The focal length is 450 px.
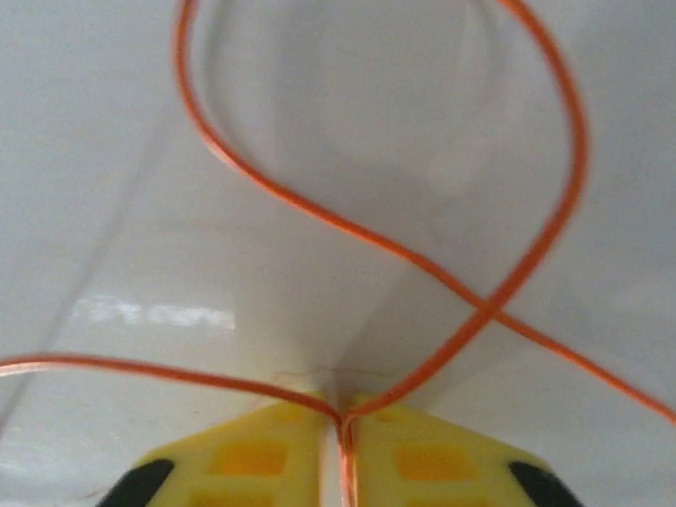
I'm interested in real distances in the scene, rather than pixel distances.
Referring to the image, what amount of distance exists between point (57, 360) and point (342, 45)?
8.2 cm

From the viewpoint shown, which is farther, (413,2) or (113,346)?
(113,346)

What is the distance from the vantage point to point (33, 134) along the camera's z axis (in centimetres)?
7.1

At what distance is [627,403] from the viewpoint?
0.289 ft

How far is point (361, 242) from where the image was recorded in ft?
0.251

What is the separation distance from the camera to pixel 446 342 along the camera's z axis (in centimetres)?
8.4

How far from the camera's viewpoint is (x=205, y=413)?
0.093 metres

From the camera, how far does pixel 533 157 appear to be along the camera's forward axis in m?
0.070

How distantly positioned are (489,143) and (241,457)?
0.211 feet

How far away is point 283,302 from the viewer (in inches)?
3.23

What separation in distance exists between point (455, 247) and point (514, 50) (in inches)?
1.23

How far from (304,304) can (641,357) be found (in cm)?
6.4

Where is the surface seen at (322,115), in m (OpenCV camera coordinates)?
(-0.002, -0.021, 0.069)

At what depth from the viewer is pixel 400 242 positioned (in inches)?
3.01

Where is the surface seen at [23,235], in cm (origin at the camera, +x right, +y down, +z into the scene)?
(-5.7, -0.3, 7.9)

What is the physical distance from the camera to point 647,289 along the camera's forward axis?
0.078 m

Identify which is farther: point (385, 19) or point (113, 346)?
point (113, 346)

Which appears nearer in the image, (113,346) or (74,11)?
(74,11)

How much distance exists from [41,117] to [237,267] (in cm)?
3.9

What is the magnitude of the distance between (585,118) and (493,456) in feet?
0.173

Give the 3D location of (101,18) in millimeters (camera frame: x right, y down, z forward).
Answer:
(-35, -34, 64)
